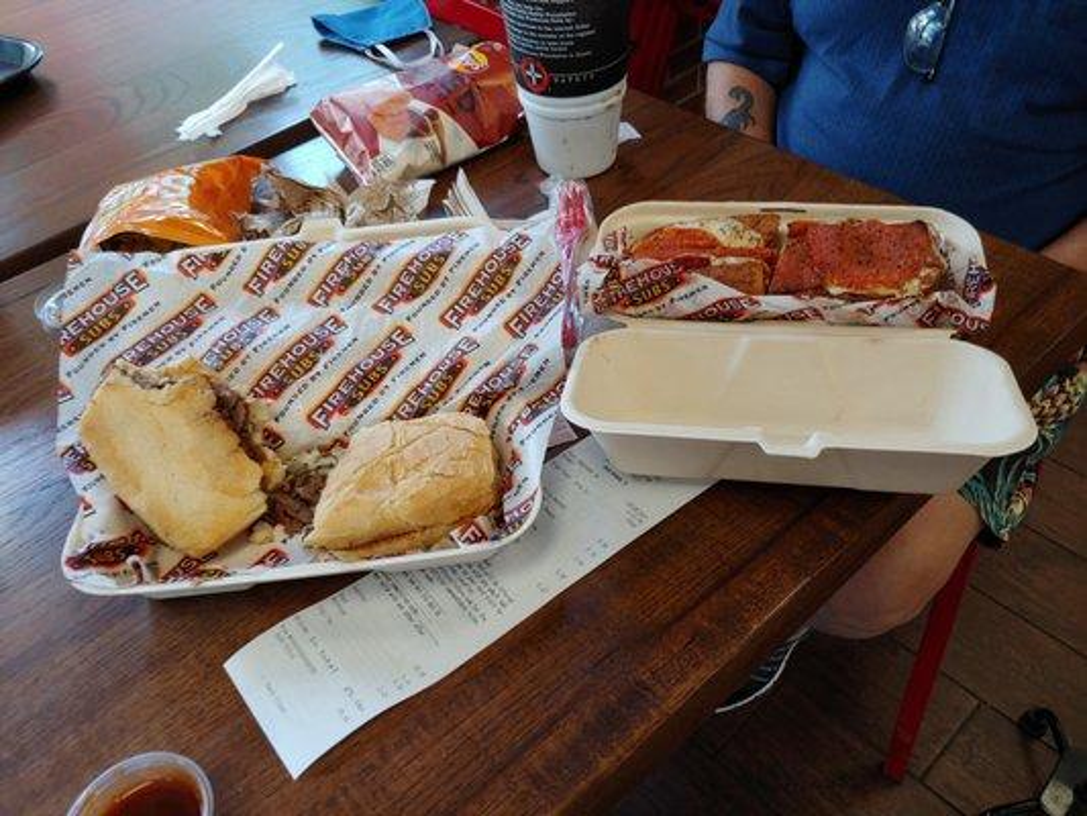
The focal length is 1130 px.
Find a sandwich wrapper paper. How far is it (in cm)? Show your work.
Pixel: (323, 368)
Edges: (58, 421), (559, 319)
Size in the image = √((559 − 58)² + (421 − 319)²) = 511 px
Actual size ≈ 35.0 cm
Distance from the camera = focal length × actual size / size in the image = 1130 × 35.0 / 511 = 77.4 cm
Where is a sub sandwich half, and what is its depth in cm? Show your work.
Pixel: (180, 453)
Edges: (107, 378), (251, 523)
Size in the image = √((251 − 107)² + (523 − 378)²) = 204 px
Actual size ≈ 12.5 cm
Distance from the camera = focal length × actual size / size in the image = 1130 × 12.5 / 204 = 69.2 cm
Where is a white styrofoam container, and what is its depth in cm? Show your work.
Pixel: (798, 402)
Edges: (565, 390), (1030, 419)
Size in the image = √((1030 − 565)² + (419 − 390)²) = 466 px
Actual size ≈ 29.1 cm
Distance from the camera = focal length × actual size / size in the image = 1130 × 29.1 / 466 = 70.6 cm
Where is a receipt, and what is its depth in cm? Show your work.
Pixel: (439, 610)
Edges: (255, 717), (708, 484)
Size in the image = √((708 − 255)² + (717 − 484)²) = 509 px
Actual size ≈ 28.9 cm
Distance from the camera = focal length × actual size / size in the image = 1130 × 28.9 / 509 = 64.2 cm
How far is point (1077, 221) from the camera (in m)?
1.003
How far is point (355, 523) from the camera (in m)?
0.654
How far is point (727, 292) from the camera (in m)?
0.730
